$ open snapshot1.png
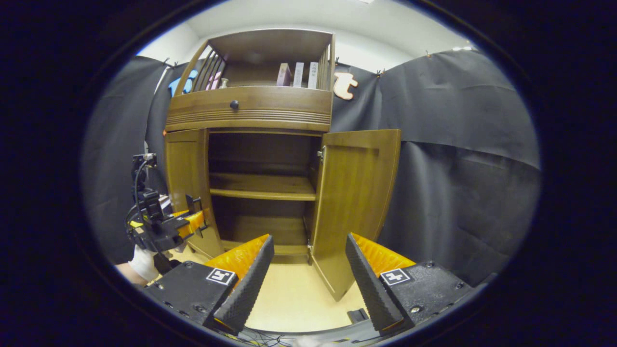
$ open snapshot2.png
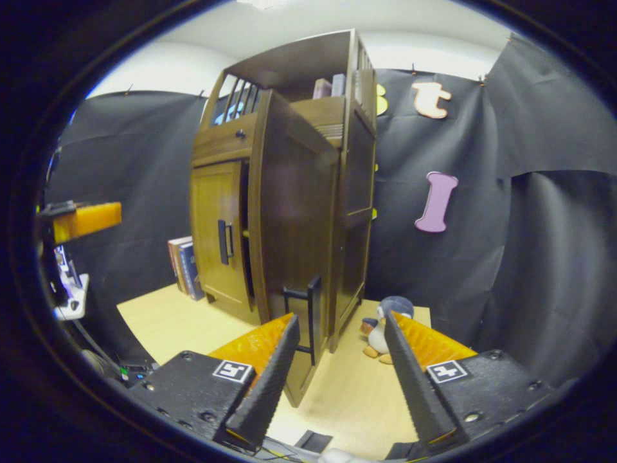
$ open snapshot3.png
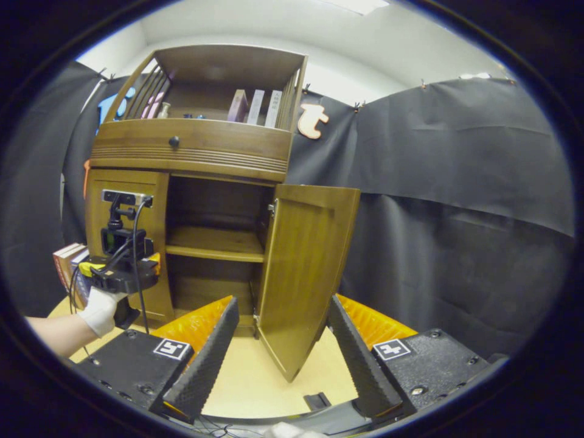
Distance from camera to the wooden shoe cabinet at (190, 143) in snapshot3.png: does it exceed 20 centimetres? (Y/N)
Y
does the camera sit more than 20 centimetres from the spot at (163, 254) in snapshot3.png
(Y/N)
Y
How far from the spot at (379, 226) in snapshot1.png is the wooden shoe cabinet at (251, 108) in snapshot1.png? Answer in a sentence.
My estimate is 45.1 centimetres.
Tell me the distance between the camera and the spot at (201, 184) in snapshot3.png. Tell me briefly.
Around 76.5 centimetres.
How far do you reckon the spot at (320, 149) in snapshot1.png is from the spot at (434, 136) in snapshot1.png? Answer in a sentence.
It comes to 65.0 centimetres.
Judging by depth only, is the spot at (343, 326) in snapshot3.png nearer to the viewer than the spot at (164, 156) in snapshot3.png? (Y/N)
Y
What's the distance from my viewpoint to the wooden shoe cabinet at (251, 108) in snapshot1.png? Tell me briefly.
Close to 38.3 centimetres.
